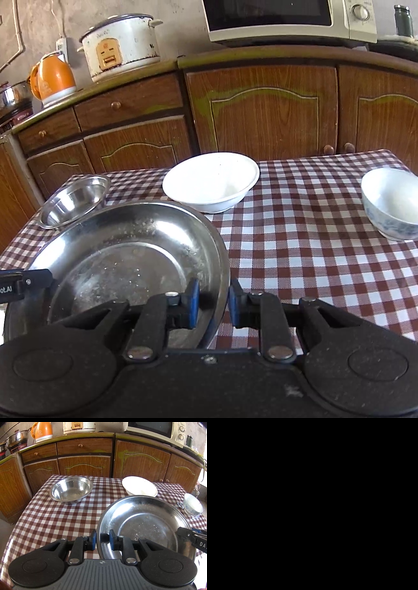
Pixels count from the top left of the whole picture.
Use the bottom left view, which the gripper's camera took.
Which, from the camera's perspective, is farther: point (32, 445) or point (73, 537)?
point (32, 445)

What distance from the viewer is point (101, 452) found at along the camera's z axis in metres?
0.523

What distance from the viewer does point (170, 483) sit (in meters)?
0.589

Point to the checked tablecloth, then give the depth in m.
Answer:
(58, 519), 0.292 m

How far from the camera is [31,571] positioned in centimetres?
3.9

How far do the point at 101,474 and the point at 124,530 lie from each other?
53.1cm

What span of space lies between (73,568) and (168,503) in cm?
23.2

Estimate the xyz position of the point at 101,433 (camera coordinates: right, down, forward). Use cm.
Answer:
(-0.7, -45.0, 43.3)

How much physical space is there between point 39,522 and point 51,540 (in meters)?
0.092

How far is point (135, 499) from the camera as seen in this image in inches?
8.20

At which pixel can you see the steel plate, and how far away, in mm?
[146,525], 188 mm

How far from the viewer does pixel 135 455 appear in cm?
50.1

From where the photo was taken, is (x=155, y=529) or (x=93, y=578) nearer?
(x=93, y=578)

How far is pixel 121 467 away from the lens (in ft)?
1.879

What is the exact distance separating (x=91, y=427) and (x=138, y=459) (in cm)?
42.8

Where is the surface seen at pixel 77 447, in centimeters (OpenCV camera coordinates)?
(-16.4, -39.8, 49.9)

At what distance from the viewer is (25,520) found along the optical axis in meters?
0.266

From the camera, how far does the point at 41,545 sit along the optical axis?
221mm

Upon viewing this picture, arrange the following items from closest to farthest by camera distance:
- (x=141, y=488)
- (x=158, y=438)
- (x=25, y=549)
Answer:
(x=25, y=549) < (x=141, y=488) < (x=158, y=438)
